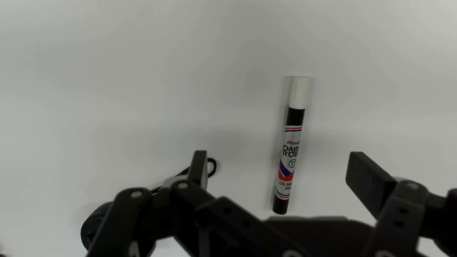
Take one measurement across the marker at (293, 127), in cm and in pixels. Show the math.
True span ≈ 14.1 cm
Opposite edges: (280, 213), (302, 76)
Span in the image = √((302 - 280)² + (213 - 76)²) = 139 px
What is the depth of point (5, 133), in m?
0.268
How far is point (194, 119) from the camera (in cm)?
26.0
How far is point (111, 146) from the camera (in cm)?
27.1
